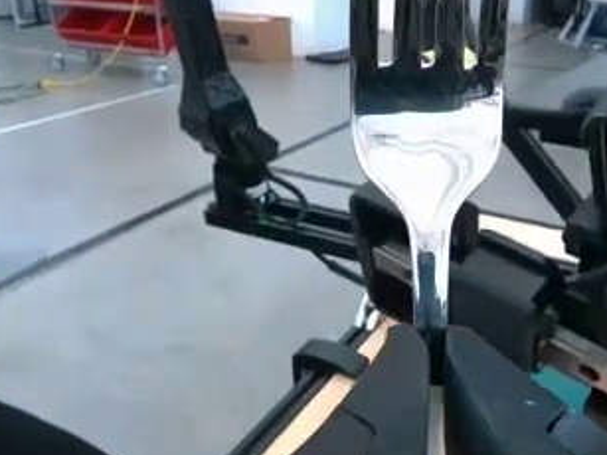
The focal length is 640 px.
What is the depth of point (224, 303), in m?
2.127
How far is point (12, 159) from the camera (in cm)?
333.7
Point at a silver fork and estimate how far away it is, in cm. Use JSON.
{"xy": [428, 97], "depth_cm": 10.6}
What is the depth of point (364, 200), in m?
0.189
